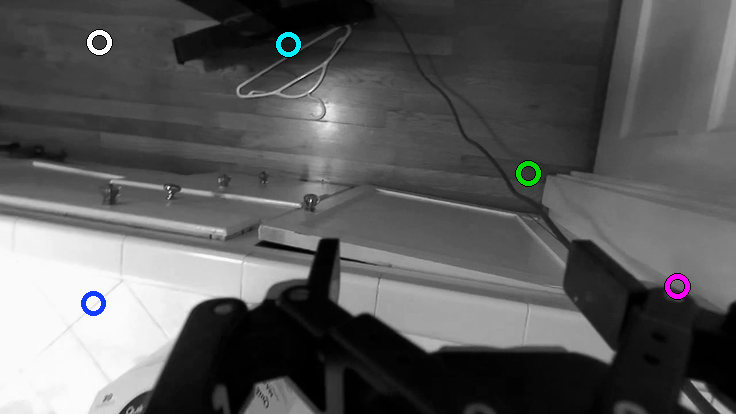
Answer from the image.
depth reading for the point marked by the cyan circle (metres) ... 1.36
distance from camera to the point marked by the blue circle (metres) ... 0.53
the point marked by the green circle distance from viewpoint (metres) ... 1.30
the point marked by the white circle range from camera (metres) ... 1.47
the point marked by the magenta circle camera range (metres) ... 0.50
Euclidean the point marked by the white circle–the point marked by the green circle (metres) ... 1.52
